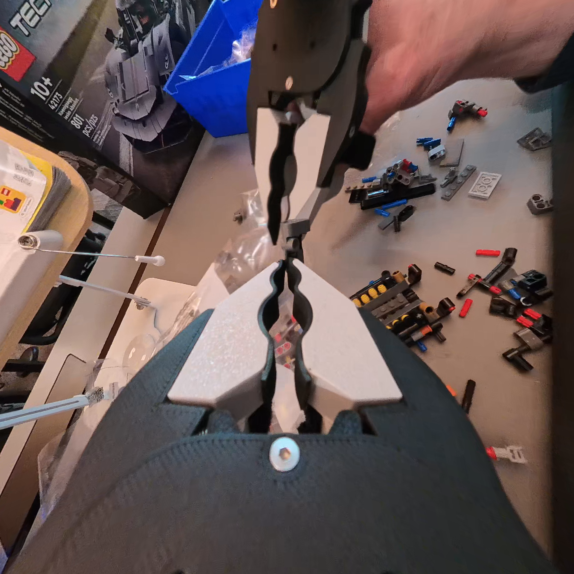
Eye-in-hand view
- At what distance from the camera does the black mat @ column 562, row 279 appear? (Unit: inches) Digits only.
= 6.6
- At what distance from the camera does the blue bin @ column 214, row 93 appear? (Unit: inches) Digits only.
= 14.0
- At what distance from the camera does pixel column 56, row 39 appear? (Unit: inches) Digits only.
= 11.5
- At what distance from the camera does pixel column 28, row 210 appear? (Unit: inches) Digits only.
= 7.4
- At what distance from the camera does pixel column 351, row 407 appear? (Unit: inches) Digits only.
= 2.5
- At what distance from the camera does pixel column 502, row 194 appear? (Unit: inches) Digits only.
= 8.5
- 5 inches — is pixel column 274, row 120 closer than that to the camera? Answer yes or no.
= no
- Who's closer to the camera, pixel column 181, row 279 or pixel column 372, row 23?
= pixel column 372, row 23
